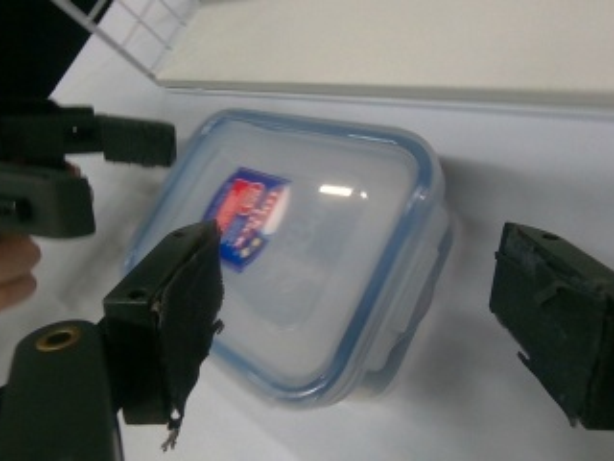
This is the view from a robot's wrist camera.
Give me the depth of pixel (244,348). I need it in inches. 5.1
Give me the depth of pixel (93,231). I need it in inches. 6.0
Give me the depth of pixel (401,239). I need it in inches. 4.6
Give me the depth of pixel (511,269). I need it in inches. 3.3
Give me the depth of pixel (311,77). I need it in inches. 9.0
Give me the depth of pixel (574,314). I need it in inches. 2.6
